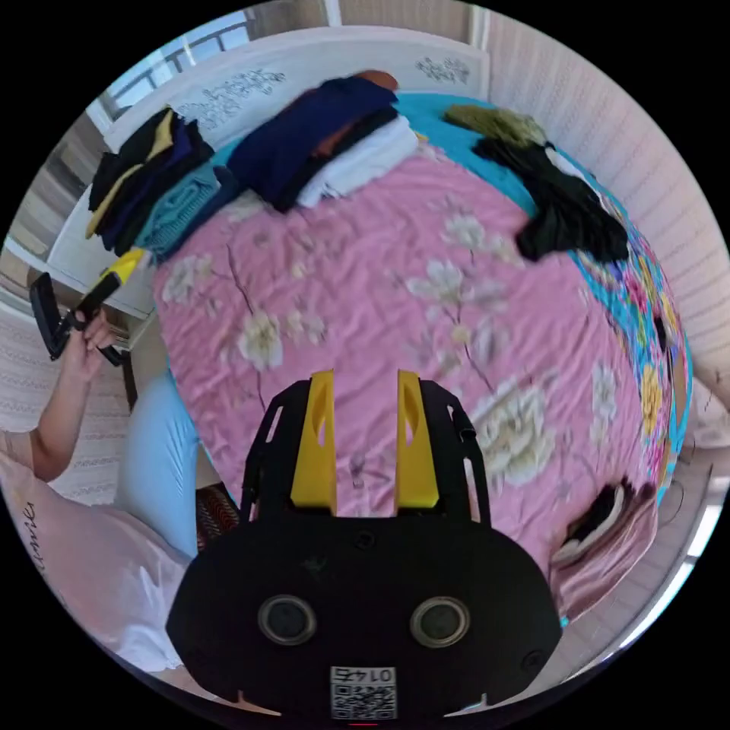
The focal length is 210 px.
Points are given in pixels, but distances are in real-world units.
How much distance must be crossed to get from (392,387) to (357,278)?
159 millimetres

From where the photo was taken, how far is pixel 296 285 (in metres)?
0.282

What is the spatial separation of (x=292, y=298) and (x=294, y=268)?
0.171 ft

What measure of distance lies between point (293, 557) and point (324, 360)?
0.242 metres

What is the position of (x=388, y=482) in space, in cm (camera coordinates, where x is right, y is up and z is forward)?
(2.8, -13.6, 24.8)

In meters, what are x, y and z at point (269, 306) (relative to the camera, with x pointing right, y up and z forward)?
(-0.141, 0.098, 0.281)

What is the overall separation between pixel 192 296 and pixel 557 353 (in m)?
0.624

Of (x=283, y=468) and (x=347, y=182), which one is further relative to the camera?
(x=347, y=182)

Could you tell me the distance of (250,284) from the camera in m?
0.287

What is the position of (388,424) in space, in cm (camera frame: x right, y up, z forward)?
(2.7, -6.2, 25.9)

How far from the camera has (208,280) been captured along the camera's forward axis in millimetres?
295

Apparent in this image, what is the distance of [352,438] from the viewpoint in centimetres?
25.7

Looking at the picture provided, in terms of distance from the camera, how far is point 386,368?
10.60 inches

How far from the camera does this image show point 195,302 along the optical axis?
294 millimetres

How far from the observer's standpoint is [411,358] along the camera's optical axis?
27.1 centimetres

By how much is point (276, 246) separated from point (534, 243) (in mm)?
446

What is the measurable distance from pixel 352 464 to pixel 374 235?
0.333 m

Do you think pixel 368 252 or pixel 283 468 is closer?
pixel 283 468

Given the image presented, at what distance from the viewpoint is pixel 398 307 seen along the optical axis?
27.8 cm

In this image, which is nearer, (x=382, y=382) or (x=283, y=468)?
(x=283, y=468)

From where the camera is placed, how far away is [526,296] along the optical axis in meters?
0.267
